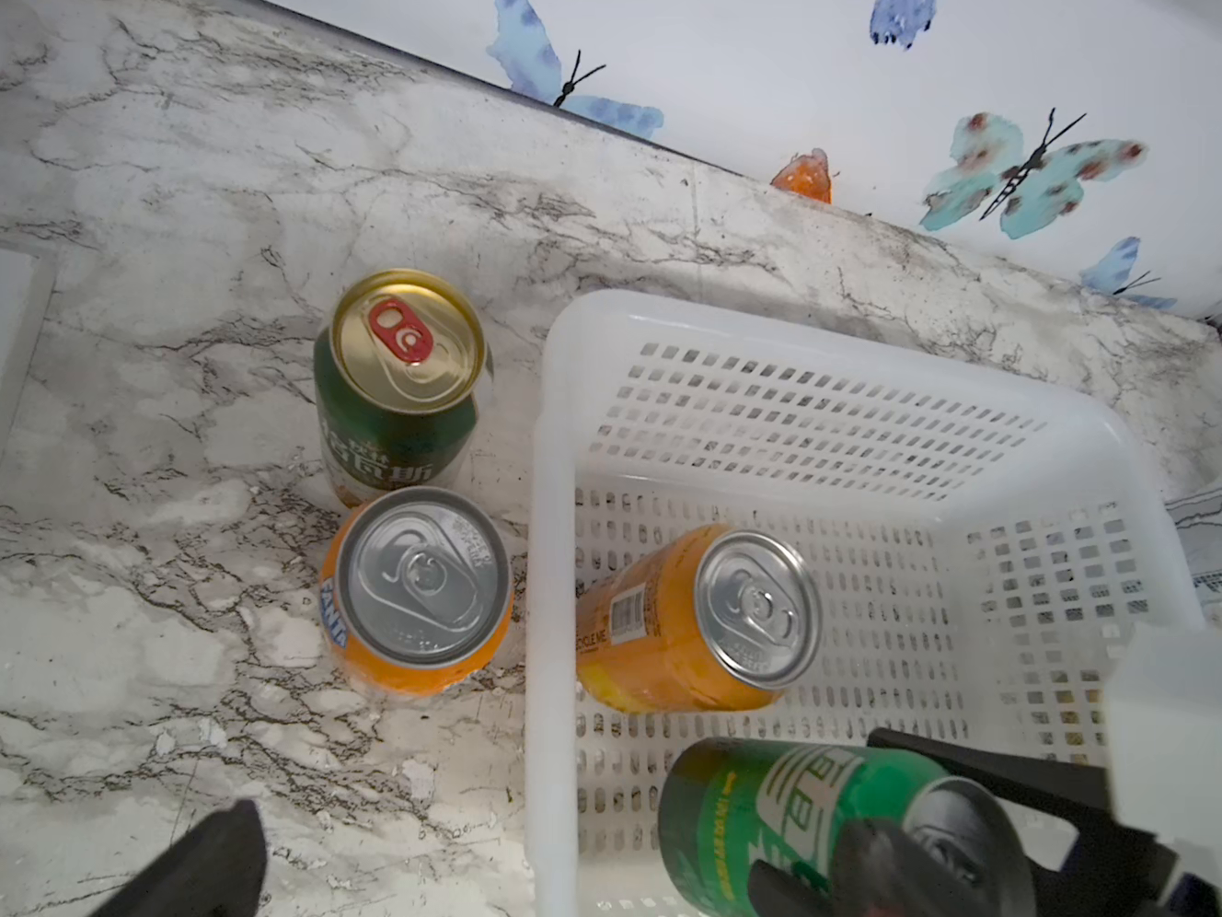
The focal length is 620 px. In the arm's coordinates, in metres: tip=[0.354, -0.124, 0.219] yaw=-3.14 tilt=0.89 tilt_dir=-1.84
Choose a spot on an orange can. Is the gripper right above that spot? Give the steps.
Orange can: at (699, 630)
Going straight down, the gripper lands at: (402, 787)
Gap right in the image ≈ 0.082 m
Gap up in the image ≈ 0.049 m
Image right, in the arm's axes = (cos(yaw), sin(yaw)) = (cos(-3.14), sin(-3.14)) = (-1.000, -0.002)
Image up, in the arm's axes = (-sin(yaw), cos(yaw)) = (0.002, -1.000)
Move = gap right * image right + gap up * image up = 0.082 * (-1.000, -0.002) + 0.049 * (0.002, -1.000) = (-0.082, -0.049) m
New position = tip + move = (0.354, -0.124) + (-0.082, -0.049) = (0.272, -0.173) m
Distance to move = sqrt((-0.082)^2 + (-0.049)^2) = 0.096 m
Lined up (within 0.02 m)? 0.096 >= 0.02, so no
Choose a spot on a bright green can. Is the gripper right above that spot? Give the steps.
Bright green can: at (755, 798)
Going straight down, the gripper lands at: (402, 787)
Gap right in the image ≈ 0.090 m
Gap up in the image ≈ 0.001 m
Image right, in the arm's axes = (cos(yaw), sin(yaw)) = (cos(-3.14), sin(-3.14)) = (-1.000, -0.002)
Image up, in the arm's axes = (-sin(yaw), cos(yaw)) = (0.002, -1.000)
Move = gap right * image right + gap up * image up = 0.090 * (-1.000, -0.002) + 0.001 * (0.002, -1.000) = (-0.090, -0.001) m
New position = tip + move = (0.354, -0.124) + (-0.090, -0.001) = (0.264, -0.125) m
Distance to move = sqrt((-0.090)^2 + (-0.001)^2) = 0.090 m
Lined up (within 0.02 m)? 0.090 >= 0.02, so no
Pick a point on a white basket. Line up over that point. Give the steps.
White basket: at (957, 488)
Going straight down, the gripper lands at: (402, 787)
Gap right in the image ≈ 0.326 m
Gap up in the image ≈ 0.157 m
Image right, in the arm's axes = (cos(yaw), sin(yaw)) = (cos(-3.14), sin(-3.14)) = (-1.000, -0.002)
Image up, in the arm's axes = (-sin(yaw), cos(yaw)) = (0.002, -1.000)
Move = gap right * image right + gap up * image up = 0.326 * (-1.000, -0.002) + 0.157 * (0.002, -1.000) = (-0.326, -0.158) m
New position = tip + move = (0.354, -0.124) + (-0.326, -0.158) = (0.028, -0.282) m
Distance to move = sqrt((-0.326)^2 + (-0.158)^2) = 0.362 m
Lined up before the move (within 0.02 m)? 0.362 >= 0.02, so no
